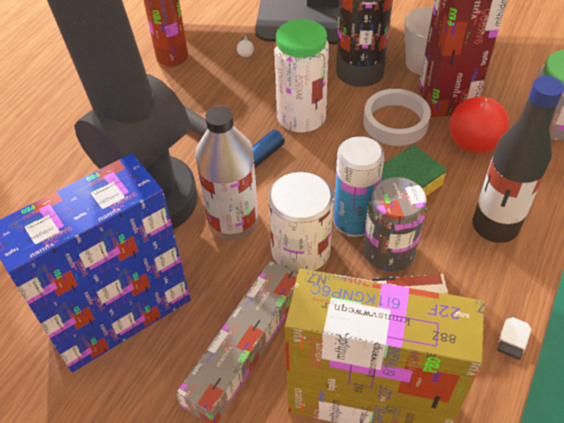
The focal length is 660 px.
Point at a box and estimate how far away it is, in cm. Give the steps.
Pixel: (238, 345)
Opposite edges: (193, 412), (288, 269)
Size in pixels = √((288 - 193)² + (412 - 269)²) = 172 px
True size ≈ 19.0 cm
Depth = focal length × true size / size in pixels = 660 × 19.0 / 172 = 72.9 cm
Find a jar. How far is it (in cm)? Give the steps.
Pixel: (394, 224)
Opposite edges: (366, 219), (421, 229)
Size in pixels = √((421 - 366)² + (229 - 219)²) = 56 px
True size ≈ 6.2 cm
Depth = focal length × true size / size in pixels = 660 × 6.2 / 56 = 73.1 cm
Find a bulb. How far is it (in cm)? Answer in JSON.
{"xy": [245, 47], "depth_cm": 104.7}
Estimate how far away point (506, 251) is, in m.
0.82
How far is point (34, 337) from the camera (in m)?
0.76
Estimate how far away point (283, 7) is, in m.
1.13
